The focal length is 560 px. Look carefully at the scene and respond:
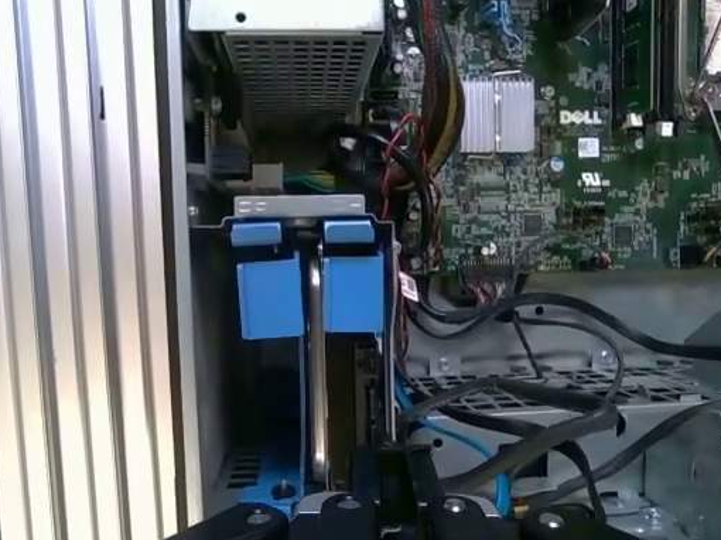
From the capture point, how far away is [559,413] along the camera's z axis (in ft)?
0.850

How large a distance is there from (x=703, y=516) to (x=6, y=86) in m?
0.418

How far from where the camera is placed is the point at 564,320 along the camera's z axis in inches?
13.91

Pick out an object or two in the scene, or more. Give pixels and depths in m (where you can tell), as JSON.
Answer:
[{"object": "disk", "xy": [314, 379], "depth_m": 0.197}, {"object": "perforated metal cage", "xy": [529, 379]}, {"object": "motherboard", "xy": [571, 151], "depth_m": 0.339}]

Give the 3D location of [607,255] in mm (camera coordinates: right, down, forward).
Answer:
(143, -8, 324)

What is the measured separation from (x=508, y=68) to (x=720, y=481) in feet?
0.783

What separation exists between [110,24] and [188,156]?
0.653 ft

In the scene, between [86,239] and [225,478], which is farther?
[86,239]

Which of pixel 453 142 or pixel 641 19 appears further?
pixel 641 19

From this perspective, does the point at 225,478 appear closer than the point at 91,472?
Yes

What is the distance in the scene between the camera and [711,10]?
1.131 ft

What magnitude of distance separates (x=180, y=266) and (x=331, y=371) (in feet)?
0.208

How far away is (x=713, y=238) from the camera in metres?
0.349

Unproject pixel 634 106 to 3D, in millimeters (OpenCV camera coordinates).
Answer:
(156, -93, 322)

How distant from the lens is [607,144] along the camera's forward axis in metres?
0.342

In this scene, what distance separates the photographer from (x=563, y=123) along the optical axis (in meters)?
0.338

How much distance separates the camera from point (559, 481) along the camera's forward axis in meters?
0.256

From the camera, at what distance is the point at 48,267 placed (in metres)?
0.330
